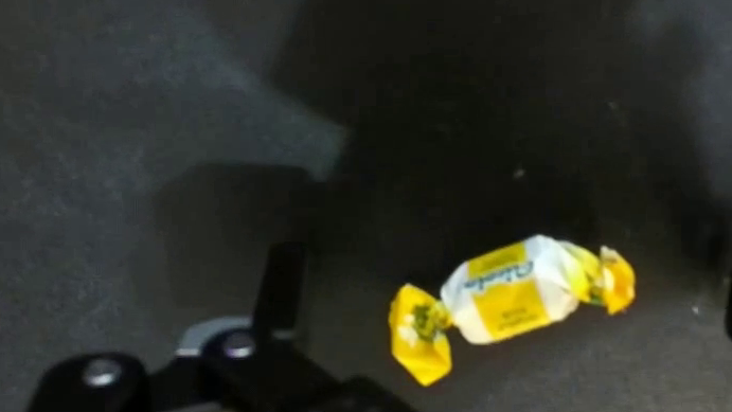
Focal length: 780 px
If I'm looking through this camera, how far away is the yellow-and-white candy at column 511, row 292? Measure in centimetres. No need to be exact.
~15 cm
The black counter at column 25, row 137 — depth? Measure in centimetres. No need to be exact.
~16 cm
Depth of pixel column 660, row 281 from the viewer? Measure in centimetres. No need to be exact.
~17 cm
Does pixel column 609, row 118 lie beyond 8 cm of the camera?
yep
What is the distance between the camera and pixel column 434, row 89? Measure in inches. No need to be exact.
~6 in
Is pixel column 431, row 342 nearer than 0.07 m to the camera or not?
nope
